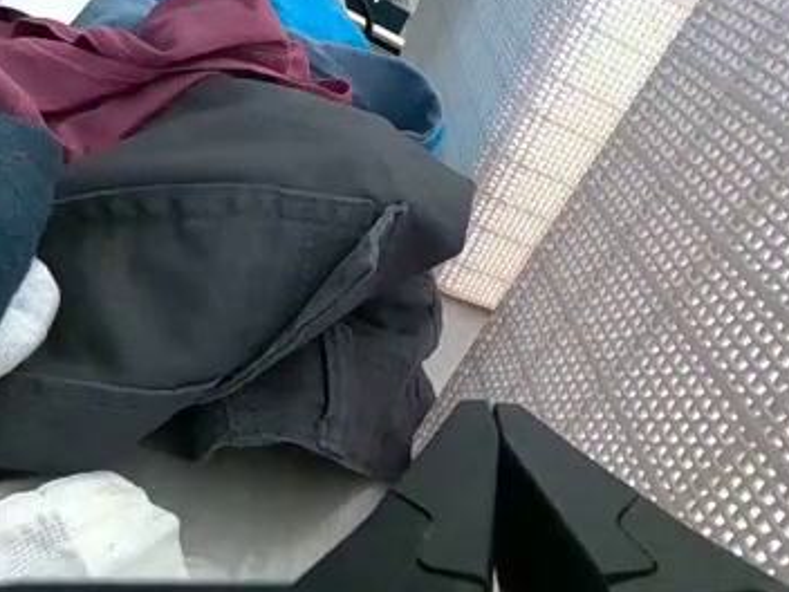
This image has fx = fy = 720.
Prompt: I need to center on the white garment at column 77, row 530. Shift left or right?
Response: Left

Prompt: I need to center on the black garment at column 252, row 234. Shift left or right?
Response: Left

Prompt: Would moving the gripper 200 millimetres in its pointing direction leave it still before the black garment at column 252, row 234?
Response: Nope

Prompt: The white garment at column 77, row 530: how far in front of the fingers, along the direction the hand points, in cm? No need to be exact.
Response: Approx. 4 centimetres

